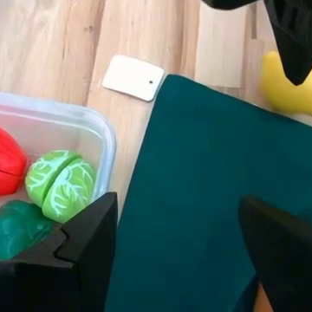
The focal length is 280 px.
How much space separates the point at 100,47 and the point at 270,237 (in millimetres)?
239

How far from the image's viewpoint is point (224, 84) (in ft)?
0.836

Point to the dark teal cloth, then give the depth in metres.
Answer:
(247, 181), 0.227 metres

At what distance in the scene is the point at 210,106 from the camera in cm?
24.6

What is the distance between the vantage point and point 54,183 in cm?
18.9

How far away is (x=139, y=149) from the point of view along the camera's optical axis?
24.2cm

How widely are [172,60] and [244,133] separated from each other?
0.094m

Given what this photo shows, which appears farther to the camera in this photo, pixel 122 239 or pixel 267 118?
pixel 267 118

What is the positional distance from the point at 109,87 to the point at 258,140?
0.452 ft

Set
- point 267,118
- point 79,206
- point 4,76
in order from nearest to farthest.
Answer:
point 79,206
point 267,118
point 4,76

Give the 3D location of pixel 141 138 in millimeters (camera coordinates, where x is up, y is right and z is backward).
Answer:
(15, -12, -244)

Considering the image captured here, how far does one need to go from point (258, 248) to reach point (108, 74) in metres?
0.211

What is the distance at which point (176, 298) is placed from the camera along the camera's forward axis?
0.677 feet

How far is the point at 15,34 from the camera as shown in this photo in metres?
0.274

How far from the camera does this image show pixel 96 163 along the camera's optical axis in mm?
239

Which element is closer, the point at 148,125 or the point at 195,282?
the point at 195,282

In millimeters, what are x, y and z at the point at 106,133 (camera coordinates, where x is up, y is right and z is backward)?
(13, -30, -172)

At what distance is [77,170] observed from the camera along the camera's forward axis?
19.5 cm

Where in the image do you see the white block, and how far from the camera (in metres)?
(132,77), 0.258 metres
